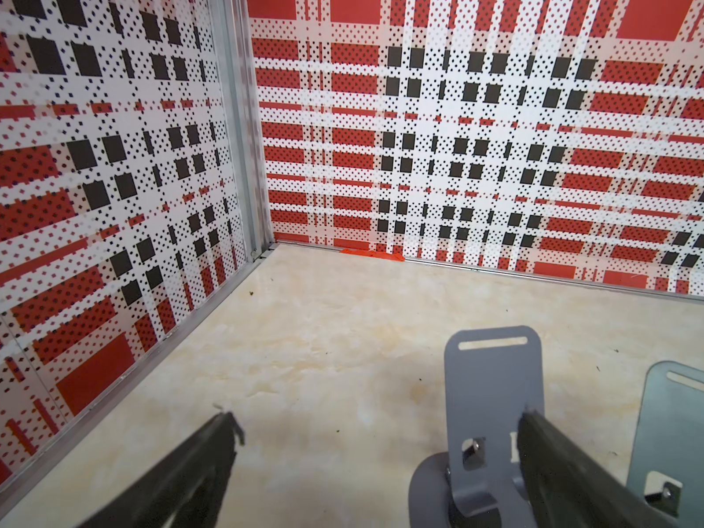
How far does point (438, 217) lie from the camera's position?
50.1 centimetres

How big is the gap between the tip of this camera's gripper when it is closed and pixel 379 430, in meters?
0.167

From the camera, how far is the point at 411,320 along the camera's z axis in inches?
14.07

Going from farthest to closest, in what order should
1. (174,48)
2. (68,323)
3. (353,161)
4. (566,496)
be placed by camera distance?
(353,161) → (174,48) → (68,323) → (566,496)

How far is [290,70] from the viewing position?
0.440 metres

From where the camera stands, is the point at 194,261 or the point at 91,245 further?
the point at 194,261

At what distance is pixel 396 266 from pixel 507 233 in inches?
8.04

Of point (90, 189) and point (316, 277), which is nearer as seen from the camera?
point (90, 189)

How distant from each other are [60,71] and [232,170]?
0.765 feet

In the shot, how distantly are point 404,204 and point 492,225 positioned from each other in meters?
0.154

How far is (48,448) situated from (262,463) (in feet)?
0.696

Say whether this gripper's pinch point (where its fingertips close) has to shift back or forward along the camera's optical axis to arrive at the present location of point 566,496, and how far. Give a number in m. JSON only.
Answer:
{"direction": "back", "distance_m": 0.026}

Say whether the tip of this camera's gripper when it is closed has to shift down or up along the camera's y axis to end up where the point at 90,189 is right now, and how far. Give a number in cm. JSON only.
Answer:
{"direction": "up", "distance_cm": 11.4}

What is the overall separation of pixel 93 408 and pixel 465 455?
35.7 cm

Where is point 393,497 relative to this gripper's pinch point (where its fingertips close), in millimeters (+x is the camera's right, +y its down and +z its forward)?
(22, 99, 108)

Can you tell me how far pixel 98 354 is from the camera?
32.0cm

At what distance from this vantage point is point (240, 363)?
0.988ft

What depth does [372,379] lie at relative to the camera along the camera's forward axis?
285 mm

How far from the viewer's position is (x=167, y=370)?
29.4cm

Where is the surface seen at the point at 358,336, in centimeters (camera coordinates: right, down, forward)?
(0.9, 7.5, 33.3)

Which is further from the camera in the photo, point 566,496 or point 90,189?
point 90,189

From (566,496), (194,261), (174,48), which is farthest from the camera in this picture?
(194,261)

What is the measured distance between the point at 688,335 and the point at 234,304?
22.18 inches

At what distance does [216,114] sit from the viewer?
437 mm

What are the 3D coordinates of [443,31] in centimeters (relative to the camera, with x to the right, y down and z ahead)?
(12.1, -28.4, 37.9)

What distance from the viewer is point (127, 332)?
0.348m

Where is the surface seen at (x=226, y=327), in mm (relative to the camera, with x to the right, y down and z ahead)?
(-137, 66, 345)
